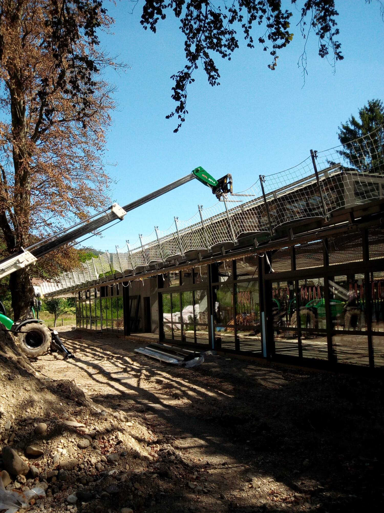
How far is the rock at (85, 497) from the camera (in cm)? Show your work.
Edge pixels: (75, 495), (93, 497)
Physical size ≈ 15.2 cm
Size in the image = √((93 - 75)² + (497 - 495)²) = 18 px
Focal length ≈ 420 px
Depth = focal length × physical size / size in the image = 420 × 15.2 / 18 = 354.7 cm
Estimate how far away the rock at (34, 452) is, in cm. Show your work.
Edge pixels: (25, 451), (44, 451)
Physical size ≈ 18.7 cm
Size in the image = 44 - 25 = 19 px
Depth = focal length × physical size / size in the image = 420 × 18.7 / 19 = 413.4 cm
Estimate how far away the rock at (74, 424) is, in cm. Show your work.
Edge pixels: (64, 421), (84, 427)
Physical size ≈ 24.1 cm
Size in the image = √((84 - 64)² + (427 - 421)²) = 21 px
Depth = focal length × physical size / size in the image = 420 × 24.1 / 21 = 482.0 cm
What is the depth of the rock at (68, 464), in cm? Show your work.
Edge pixels: (58, 467), (78, 462)
Physical size ≈ 19.6 cm
Size in the image = √((78 - 58)² + (467 - 462)²) = 21 px
Depth = focal length × physical size / size in the image = 420 × 19.6 / 21 = 392.0 cm
